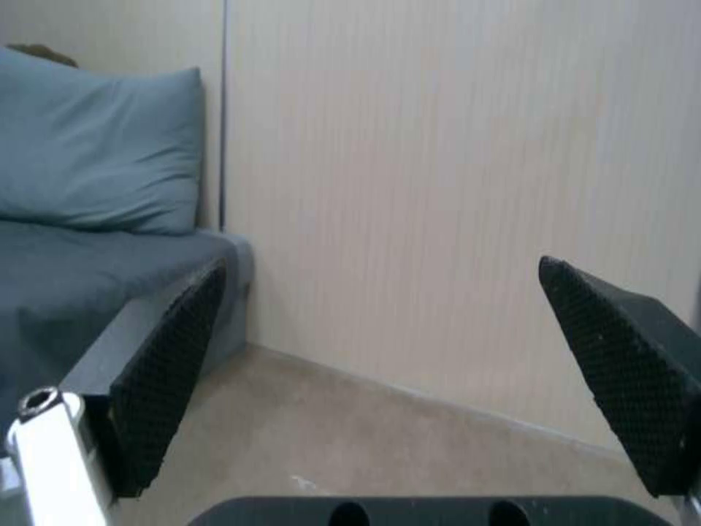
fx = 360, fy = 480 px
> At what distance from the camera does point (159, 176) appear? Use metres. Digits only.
1.074
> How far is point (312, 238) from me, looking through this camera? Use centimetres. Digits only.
114.5
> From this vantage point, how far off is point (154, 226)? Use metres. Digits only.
1.053
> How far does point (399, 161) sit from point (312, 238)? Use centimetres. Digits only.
32.8
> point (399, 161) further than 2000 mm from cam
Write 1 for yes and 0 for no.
0
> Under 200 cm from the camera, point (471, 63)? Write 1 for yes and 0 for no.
1
